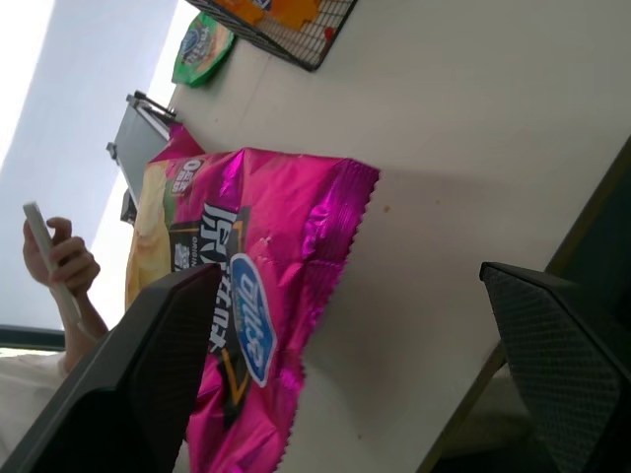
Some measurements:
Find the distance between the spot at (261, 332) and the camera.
12.7 cm
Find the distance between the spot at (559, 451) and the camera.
7.1 cm
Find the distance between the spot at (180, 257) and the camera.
17.9 cm
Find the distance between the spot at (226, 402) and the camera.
15.0 cm
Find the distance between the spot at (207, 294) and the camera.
9.3 cm
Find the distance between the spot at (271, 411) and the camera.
12.2 cm
